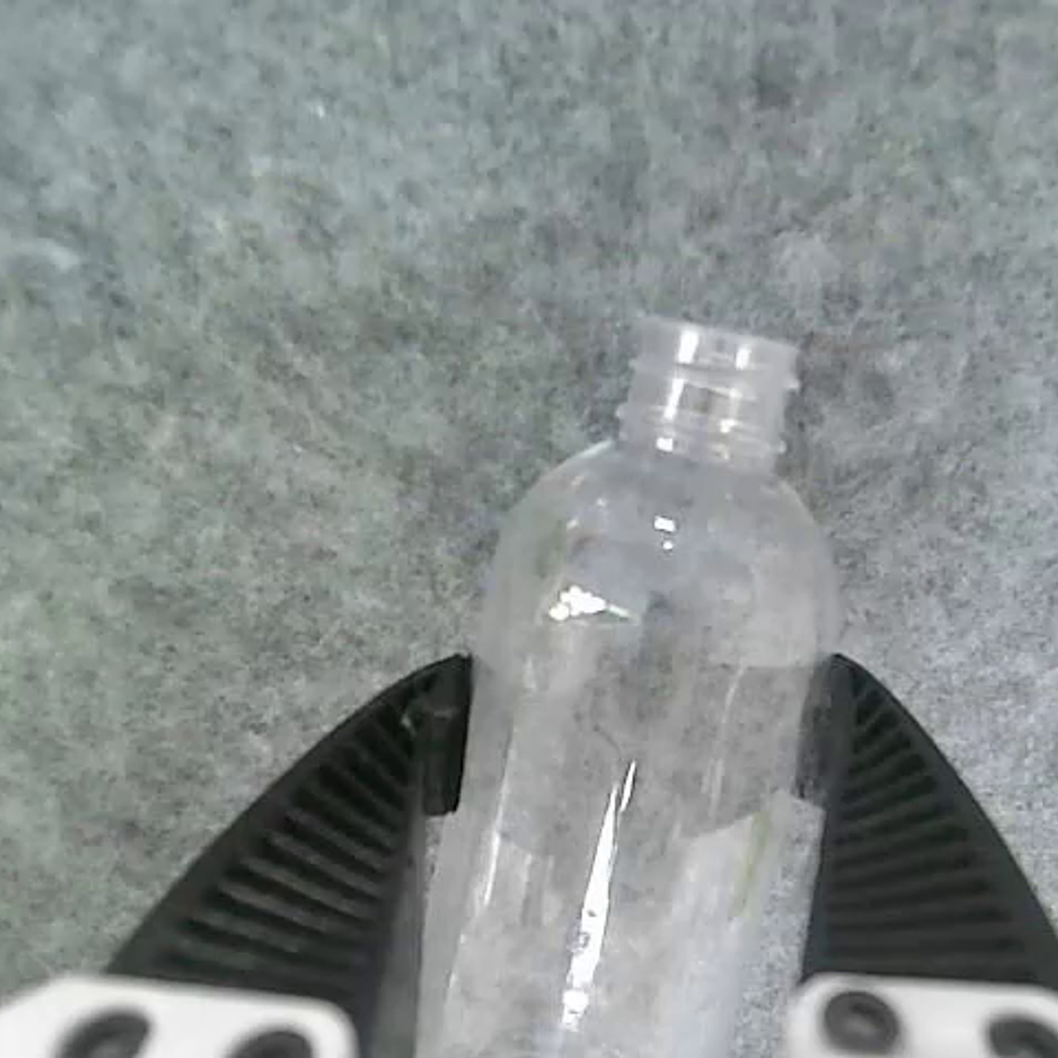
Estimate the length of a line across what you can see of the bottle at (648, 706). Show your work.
Physical span ~ 4.6 cm
Edges: (478, 675), (801, 735)
Span in the image = sqrt((801 - 478)**2 + (735 - 675)**2) = 329 px
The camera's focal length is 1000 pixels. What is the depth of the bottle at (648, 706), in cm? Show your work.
Distance from the camera = focal length * physical span / span in the image = 1000 * 4.6 / 329 = 14.0 cm
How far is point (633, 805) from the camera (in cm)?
13.7
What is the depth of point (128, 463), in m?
0.129
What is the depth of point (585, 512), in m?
0.135
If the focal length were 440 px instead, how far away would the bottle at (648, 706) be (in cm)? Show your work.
Distance from the camera = focal length * physical span / span in the image = 440 * 4.6 / 329 = 6.2 cm
